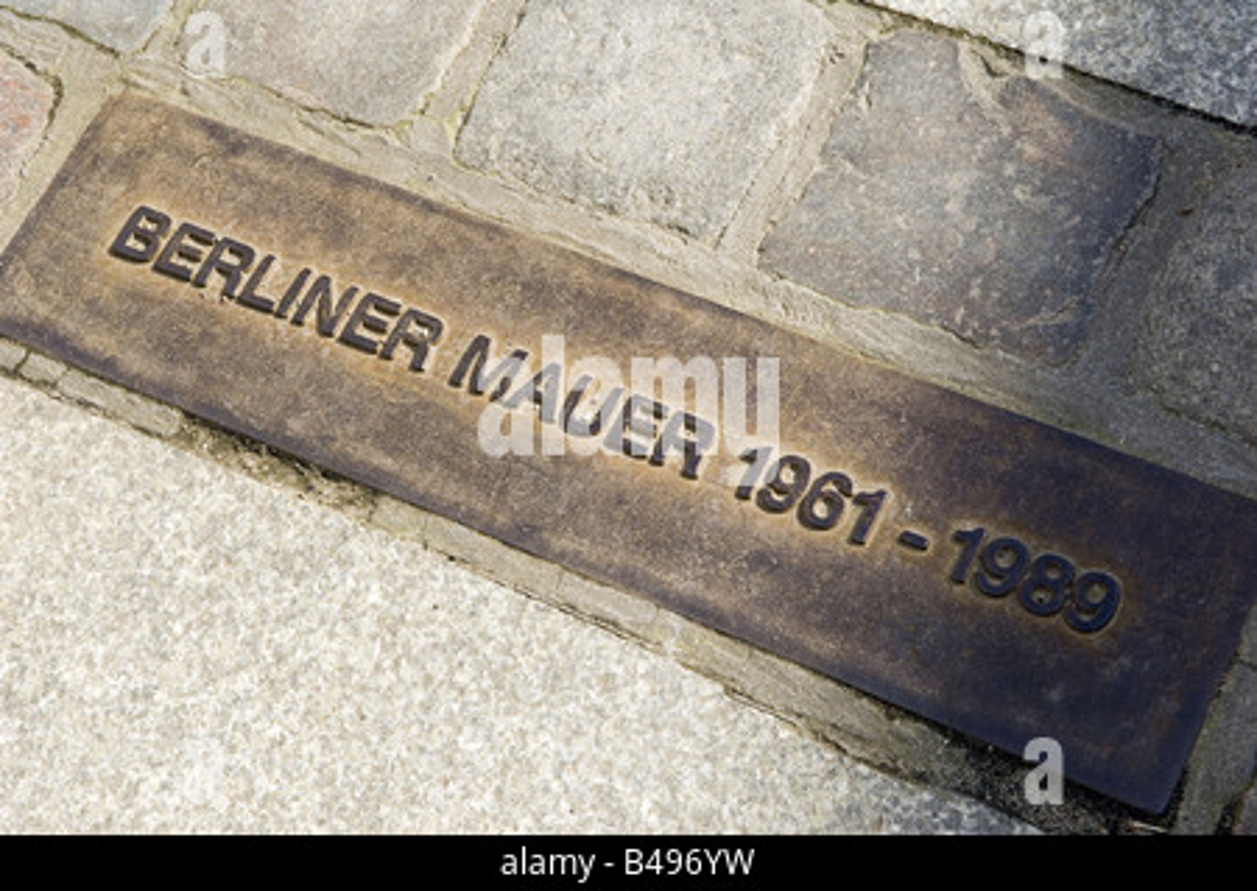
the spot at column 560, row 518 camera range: 0.842 metres
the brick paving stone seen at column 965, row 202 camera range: 0.879 metres
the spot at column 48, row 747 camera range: 0.814 metres
